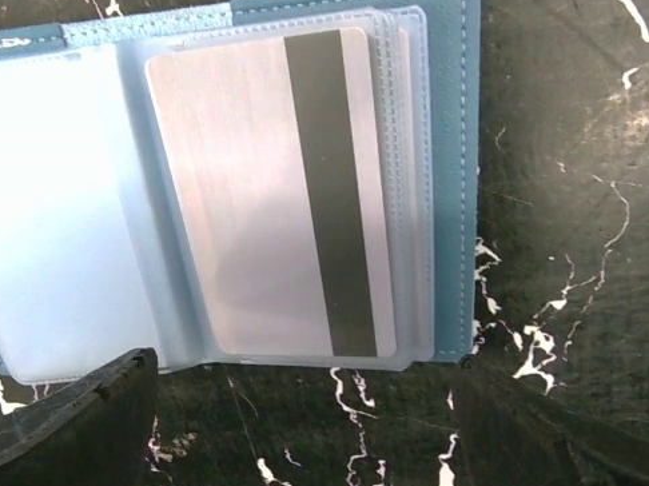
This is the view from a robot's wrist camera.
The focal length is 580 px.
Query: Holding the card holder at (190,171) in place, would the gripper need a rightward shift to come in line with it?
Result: Nope
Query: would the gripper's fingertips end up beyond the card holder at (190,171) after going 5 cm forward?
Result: Yep
